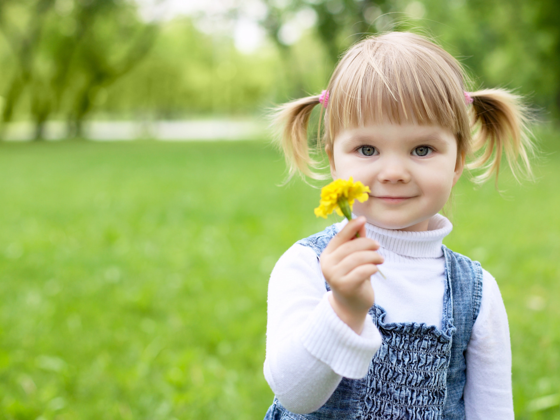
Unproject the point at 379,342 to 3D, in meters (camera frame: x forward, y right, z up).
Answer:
(1.20, 0.19, -0.25)

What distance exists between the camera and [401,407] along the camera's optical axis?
55.4 inches

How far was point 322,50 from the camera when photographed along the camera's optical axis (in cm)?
2583

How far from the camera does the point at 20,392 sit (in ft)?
9.69

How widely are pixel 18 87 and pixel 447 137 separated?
26640mm

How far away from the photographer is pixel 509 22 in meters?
27.8

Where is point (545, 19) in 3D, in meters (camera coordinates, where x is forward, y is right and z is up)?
(22.28, 9.41, 6.76)

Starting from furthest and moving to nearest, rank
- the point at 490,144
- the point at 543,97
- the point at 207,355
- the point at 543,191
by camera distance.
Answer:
the point at 543,97, the point at 543,191, the point at 207,355, the point at 490,144

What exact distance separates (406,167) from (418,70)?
209 millimetres

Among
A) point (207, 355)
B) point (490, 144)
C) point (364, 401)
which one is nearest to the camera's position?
point (364, 401)

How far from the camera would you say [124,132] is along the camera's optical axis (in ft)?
143

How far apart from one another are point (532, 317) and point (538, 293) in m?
0.48

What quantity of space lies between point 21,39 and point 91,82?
3.76 m

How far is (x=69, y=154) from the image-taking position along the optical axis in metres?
17.6

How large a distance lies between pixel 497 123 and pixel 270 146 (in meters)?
0.79

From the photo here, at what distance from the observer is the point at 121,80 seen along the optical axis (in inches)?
1517

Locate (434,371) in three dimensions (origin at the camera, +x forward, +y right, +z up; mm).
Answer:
(1430, 349, -365)

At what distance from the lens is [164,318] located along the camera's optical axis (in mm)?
3862

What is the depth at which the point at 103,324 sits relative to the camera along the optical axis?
3696mm

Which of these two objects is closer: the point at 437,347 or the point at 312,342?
the point at 312,342

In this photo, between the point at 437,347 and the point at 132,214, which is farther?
the point at 132,214

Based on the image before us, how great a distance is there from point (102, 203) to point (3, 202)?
128 cm
